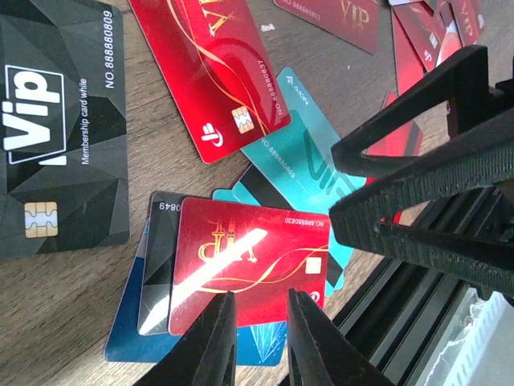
Operator: From the camera's view, which side of the dark blue card located at (x=132, y=342), right or left, is nearer to the gripper?
Robot: right
Operator: If the black VIP card located at (x=60, y=137) swapped spots with whatever lies at the centre of the frame, would the centre item head right or left?
Robot: left
Operator: Working rightmost-first in the camera view, which should be grasped before the other, the black VIP card located at (x=60, y=137) or the small red VIP card located at (x=242, y=260)?
Robot: the small red VIP card
Operator: If the teal card located at (x=309, y=153) and the dark blue card located at (x=132, y=342) got mixed up and traded places, where would the dark blue card located at (x=132, y=342) sit relative to the teal card located at (x=309, y=153) afterward, right or left?
Robot: right
Operator: If the photo is rotated 90 degrees clockwise, which ends up farther right: the black-striped card located at (x=159, y=266) or the teal card located at (x=309, y=153)?
Robot: the teal card
